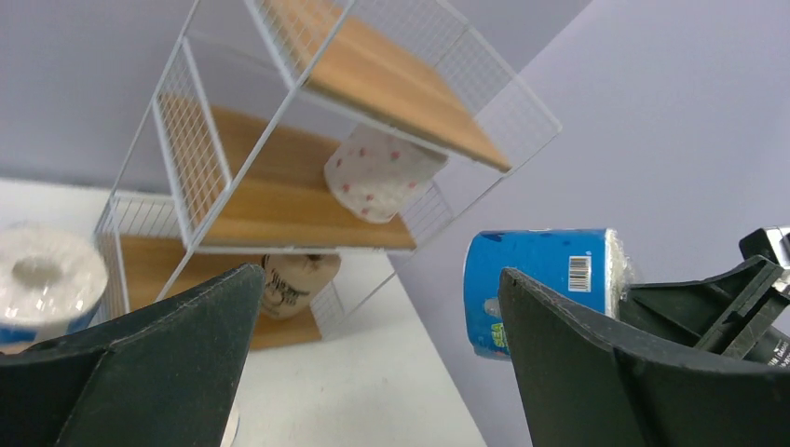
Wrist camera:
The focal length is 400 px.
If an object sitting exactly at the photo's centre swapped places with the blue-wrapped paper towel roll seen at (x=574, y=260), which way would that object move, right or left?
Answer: right
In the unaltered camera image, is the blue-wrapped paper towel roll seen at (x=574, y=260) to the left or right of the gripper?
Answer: right
